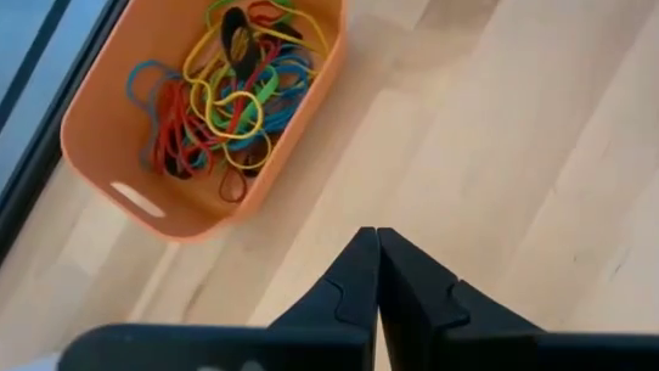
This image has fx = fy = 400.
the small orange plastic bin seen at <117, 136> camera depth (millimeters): 302
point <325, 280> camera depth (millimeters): 74
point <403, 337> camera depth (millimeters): 77
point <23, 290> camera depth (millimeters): 361
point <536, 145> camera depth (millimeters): 273
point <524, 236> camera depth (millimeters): 269
